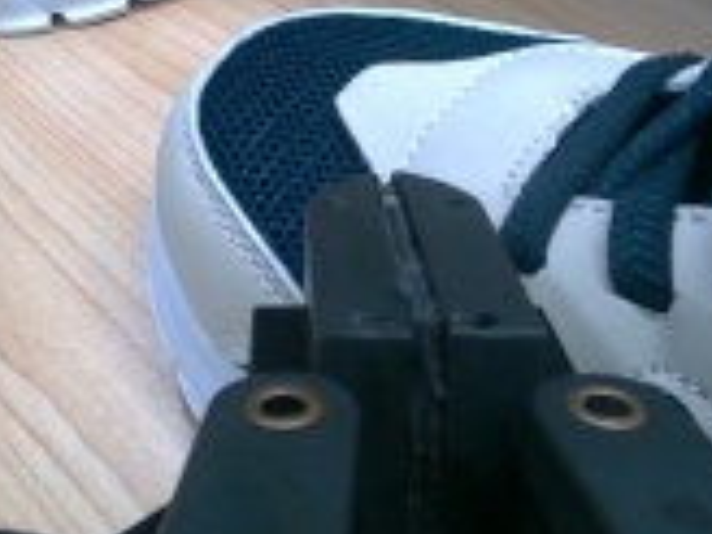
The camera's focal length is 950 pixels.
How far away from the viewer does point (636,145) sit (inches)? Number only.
4.3

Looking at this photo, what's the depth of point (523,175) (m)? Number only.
0.109

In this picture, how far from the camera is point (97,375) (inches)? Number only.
6.5

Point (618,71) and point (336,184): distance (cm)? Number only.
4.6

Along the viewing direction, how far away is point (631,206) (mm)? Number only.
99

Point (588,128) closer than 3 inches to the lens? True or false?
False

